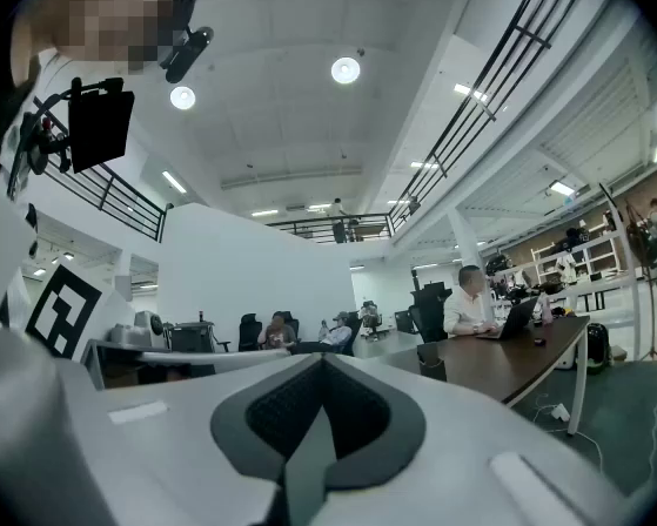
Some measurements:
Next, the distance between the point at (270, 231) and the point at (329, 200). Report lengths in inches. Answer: 191.8 in
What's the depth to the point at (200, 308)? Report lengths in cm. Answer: 262.3 cm
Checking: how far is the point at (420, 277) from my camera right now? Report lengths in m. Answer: 6.199 m
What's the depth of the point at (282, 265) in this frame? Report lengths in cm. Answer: 297.0 cm
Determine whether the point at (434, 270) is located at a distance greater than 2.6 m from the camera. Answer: yep
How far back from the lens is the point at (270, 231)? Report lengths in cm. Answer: 313.3 cm
